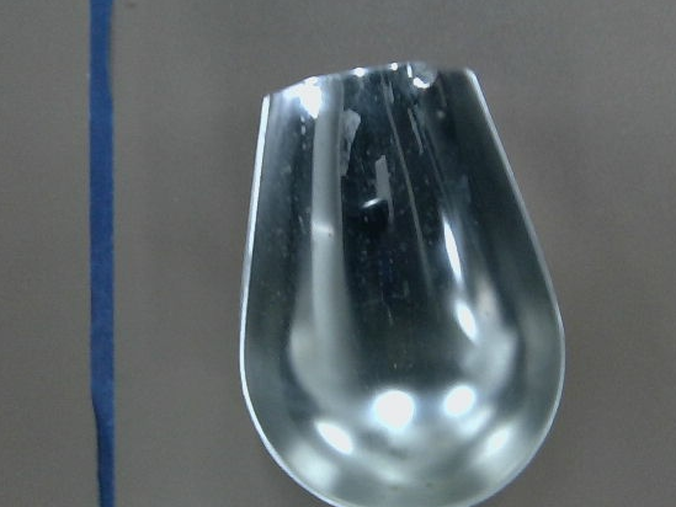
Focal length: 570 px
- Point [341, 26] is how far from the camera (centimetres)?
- Roughly 21.1 centimetres from the viewpoint.
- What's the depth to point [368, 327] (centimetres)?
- 17.3 centimetres or so.
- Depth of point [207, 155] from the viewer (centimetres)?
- Roughly 21.9 centimetres.
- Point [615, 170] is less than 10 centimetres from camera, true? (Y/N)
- N
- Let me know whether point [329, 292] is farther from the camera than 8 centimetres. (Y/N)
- Y
